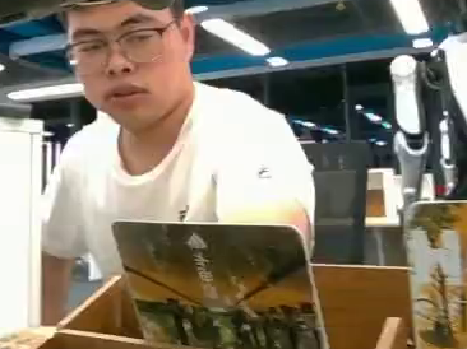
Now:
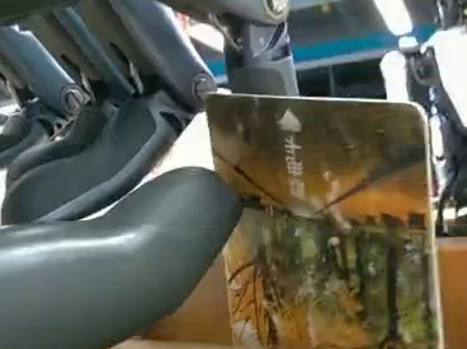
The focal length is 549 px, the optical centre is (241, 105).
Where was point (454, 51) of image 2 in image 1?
[465, 57]
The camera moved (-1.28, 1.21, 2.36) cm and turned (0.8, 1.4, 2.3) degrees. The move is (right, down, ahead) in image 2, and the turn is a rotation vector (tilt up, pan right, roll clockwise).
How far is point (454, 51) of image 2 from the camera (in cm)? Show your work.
Match in image 1: (465, 57)
Lens distortion: small
Without the rotation = (465, 57) rotated by (-0.8, -1.4, -2.3) degrees = (447, 57)
Parallax in x = 447 - 454 = -7 px, too small to triangulate
Depth by eye ≈ 159.2 cm
